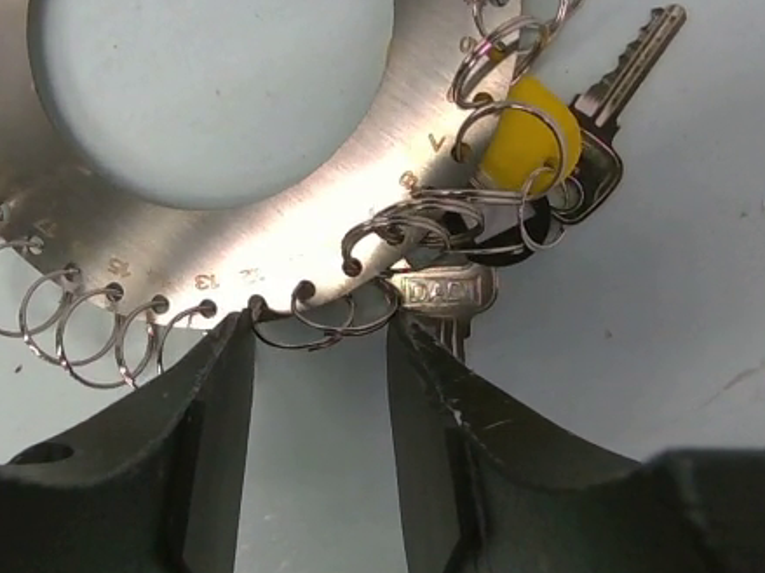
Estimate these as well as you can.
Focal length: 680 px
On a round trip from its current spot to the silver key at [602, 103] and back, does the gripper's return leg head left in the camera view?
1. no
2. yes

2.

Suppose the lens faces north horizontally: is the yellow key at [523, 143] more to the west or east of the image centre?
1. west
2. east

2.

